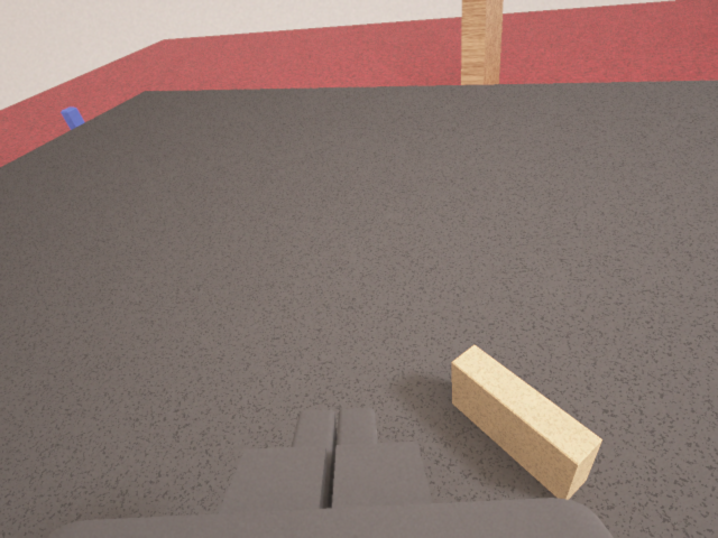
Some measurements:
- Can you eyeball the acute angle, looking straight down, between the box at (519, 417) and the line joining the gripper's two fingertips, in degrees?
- 55 deg
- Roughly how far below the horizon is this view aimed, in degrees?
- 40 deg
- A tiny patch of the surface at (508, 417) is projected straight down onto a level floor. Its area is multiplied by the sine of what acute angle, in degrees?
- 1 deg
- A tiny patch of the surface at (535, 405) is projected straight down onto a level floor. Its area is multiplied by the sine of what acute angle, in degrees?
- 90 deg
